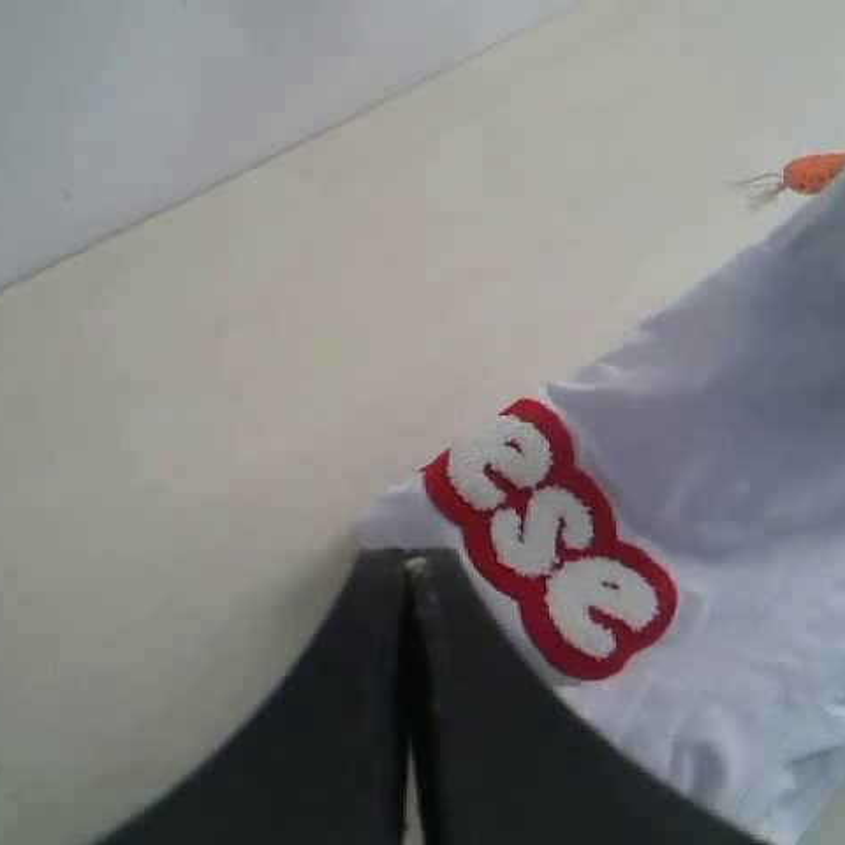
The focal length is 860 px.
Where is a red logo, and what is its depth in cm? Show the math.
Position in the image: (595, 599)
Edges: (495, 586), (610, 507)
Size in pixels = √((610 − 495)² + (586 − 507)²) = 140 px
Physical size ≈ 6.8 cm
Depth = focal length × physical size / size in pixels = 860 × 6.8 / 140 = 41.8 cm
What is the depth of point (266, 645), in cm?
39.8
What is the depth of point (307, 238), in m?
0.520
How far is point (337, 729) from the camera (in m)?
0.074
